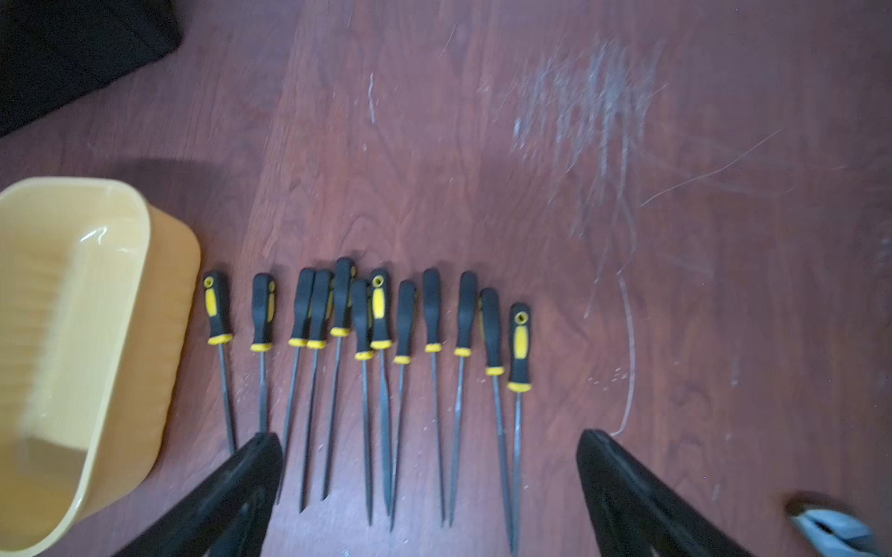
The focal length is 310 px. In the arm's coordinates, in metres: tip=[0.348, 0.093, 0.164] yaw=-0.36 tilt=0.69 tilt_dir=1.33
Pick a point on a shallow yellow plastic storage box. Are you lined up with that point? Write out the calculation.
Shallow yellow plastic storage box: at (97, 258)
Where the gripper would land, going straight down: (452, 389)
Offset right in the image ≈ -0.337 m
Offset up in the image ≈ 0.104 m
Image right, in the arm's axes = (cos(yaw), sin(yaw)) = (cos(-0.36), sin(-0.36)) = (0.936, -0.352)
Image up, in the arm's axes = (-sin(yaw), cos(yaw)) = (0.352, 0.936)
Move = offset right × image right + offset up × image up = -0.337 × (0.936, -0.352) + 0.104 × (0.352, 0.936) = (-0.279, 0.216) m
Target = tip + move = (0.348, 0.093) + (-0.279, 0.216) = (0.069, 0.309) m
Distance to move = √((-0.279)² + 0.216²) = 0.353 m
Lined up (within 0.02 m)? 0.353 ≥ 0.02, so no
